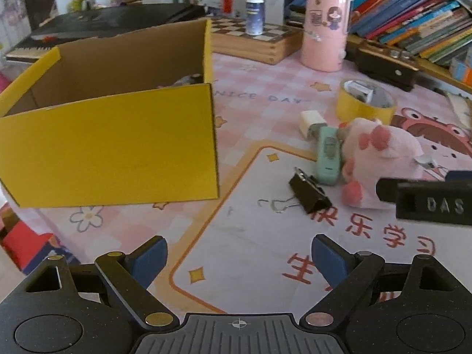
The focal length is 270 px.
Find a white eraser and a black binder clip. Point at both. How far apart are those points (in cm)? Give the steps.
White eraser: pixel (312, 121), depth ≈ 31.5 cm
Black binder clip: pixel (308, 194), depth ≈ 24.8 cm
Offset across the image ≈ 8.4 cm
Depth offset = 31.5 − 24.8 = 6.7 cm
Total distance = √(offset across the image² + depth offset²) = √(8.4² + 6.7²) = 10.7 cm
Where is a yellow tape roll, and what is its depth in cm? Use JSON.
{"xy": [364, 103], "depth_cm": 32.1}
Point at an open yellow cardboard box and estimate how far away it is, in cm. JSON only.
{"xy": [104, 144], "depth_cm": 19.8}
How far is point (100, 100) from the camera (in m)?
0.17
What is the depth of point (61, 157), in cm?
20.1
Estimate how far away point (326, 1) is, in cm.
39.2
